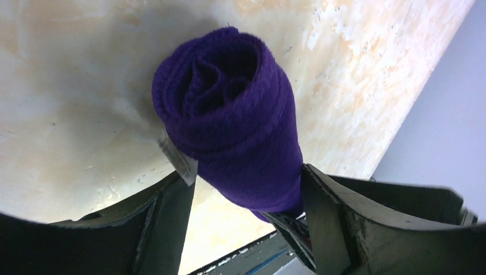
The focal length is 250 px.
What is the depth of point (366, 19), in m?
0.249
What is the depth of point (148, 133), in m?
0.140
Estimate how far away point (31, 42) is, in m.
0.089
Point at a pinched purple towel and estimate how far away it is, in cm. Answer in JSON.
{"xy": [223, 95], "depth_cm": 11.1}
